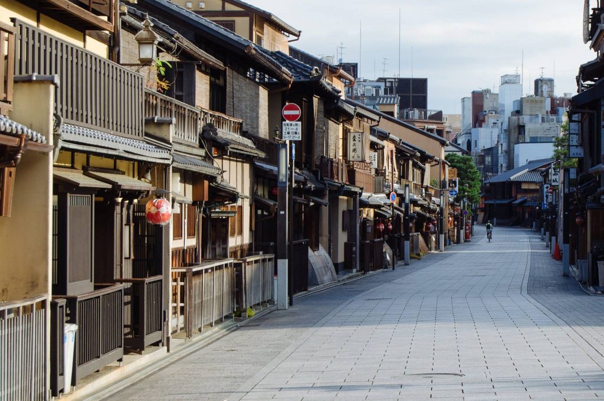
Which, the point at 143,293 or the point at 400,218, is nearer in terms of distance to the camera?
the point at 143,293

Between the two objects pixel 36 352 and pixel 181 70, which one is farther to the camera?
pixel 181 70

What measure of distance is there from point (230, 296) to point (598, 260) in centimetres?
1438

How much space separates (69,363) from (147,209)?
413 cm

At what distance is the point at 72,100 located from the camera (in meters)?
12.6

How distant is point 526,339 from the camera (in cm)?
1575

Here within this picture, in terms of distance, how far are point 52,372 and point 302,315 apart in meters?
11.2

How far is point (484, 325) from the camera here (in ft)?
58.9

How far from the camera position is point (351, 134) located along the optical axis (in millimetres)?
41750

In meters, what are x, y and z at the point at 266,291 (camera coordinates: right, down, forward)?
(-0.94, 2.44, 23.09)

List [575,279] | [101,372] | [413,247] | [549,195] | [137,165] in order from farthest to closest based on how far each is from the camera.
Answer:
[549,195] → [413,247] → [575,279] → [137,165] → [101,372]

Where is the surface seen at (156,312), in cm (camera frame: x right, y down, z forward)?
(-248, 190, 1463)

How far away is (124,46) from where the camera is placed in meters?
18.4

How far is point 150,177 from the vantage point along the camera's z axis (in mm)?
15648

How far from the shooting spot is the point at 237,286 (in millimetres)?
20281

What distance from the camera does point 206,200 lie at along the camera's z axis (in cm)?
2055

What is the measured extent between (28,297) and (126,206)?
5077 millimetres

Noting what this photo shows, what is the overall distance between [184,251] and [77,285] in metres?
7.83

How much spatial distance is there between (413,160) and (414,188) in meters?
3.38

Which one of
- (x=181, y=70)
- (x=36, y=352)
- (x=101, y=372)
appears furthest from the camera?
(x=181, y=70)

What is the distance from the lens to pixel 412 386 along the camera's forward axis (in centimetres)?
1127

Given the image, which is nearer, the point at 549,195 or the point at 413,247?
the point at 413,247

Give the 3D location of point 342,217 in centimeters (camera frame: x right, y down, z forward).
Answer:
(194, 82, 4128)
